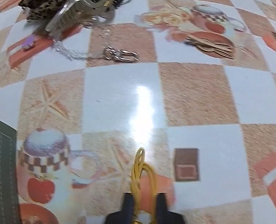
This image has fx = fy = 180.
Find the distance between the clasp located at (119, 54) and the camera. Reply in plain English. 17.3 centimeters from the camera.
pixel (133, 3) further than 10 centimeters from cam yes
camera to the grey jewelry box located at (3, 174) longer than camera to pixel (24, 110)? no
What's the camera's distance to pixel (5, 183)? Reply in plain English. 10.7 centimeters or so.
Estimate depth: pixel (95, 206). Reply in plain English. 11.7 centimeters.
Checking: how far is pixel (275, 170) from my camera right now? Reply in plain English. Approximately 12.6 centimeters.
